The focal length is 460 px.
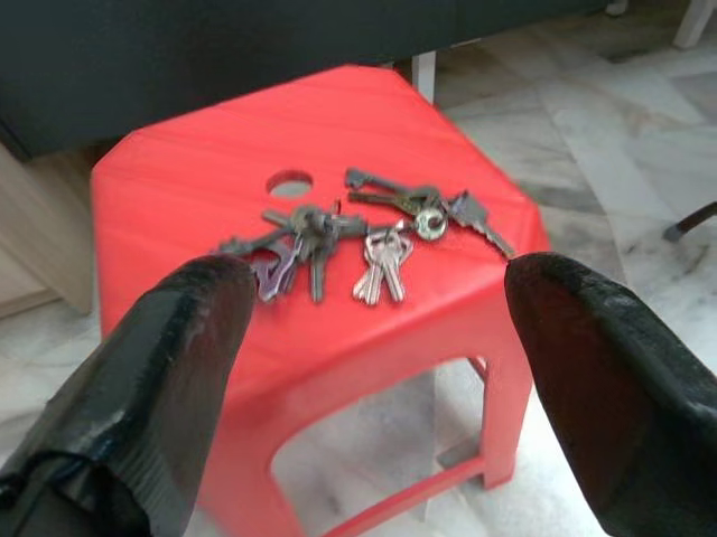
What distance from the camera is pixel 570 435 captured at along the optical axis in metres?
0.076

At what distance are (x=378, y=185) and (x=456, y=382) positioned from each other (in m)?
0.452

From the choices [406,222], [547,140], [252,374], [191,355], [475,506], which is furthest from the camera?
[547,140]

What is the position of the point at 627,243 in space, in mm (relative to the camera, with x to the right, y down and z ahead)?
(489, -36, 807)

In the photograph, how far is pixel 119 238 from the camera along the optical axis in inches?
11.80

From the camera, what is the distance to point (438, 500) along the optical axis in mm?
570

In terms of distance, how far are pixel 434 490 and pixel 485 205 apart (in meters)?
0.342

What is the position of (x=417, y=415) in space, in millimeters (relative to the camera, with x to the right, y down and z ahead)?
(87, 218, 644)

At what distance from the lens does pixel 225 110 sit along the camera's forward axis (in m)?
0.387

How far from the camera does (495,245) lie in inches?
10.29

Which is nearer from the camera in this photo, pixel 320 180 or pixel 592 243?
pixel 320 180

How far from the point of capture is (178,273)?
7.9 centimetres

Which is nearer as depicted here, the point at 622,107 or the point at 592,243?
the point at 592,243

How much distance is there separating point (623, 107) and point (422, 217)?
39.91 inches

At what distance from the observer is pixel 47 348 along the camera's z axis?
78.2 centimetres

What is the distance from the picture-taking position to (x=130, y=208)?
317mm

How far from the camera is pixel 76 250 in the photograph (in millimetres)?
838

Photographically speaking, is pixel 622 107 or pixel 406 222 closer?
pixel 406 222

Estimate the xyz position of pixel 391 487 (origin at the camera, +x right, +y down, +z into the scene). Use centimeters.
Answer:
(4.6, 29.4, 58.7)

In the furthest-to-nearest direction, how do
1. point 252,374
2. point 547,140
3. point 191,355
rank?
point 547,140, point 252,374, point 191,355

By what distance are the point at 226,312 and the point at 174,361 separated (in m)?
0.022

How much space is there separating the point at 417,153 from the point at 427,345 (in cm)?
13.9

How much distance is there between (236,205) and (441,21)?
0.686 meters
